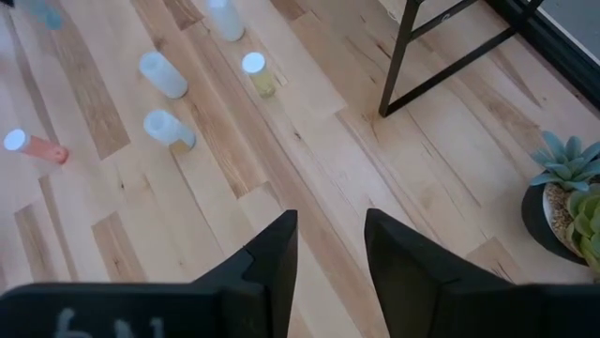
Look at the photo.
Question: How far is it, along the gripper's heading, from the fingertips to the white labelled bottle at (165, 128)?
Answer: That'd be 23.4 centimeters.

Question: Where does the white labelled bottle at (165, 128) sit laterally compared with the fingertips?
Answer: For the white labelled bottle at (165, 128): 16.4 centimeters left.

